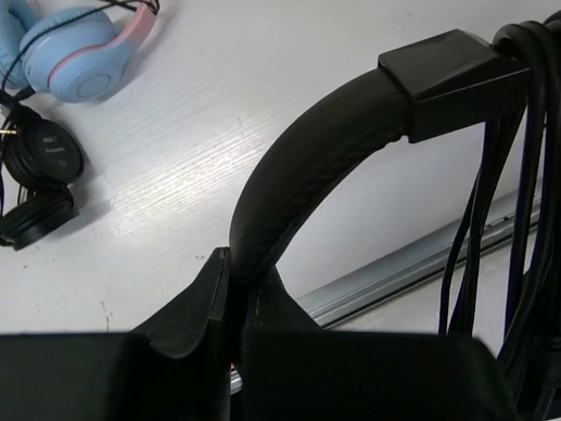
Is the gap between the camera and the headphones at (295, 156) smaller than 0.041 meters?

No

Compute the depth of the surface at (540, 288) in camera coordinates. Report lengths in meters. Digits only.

0.119

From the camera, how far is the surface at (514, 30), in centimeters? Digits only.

9.2

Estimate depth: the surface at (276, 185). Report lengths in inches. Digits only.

3.9

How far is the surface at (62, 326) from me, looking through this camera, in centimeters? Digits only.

44.3

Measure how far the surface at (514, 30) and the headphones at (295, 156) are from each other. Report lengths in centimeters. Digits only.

5.4

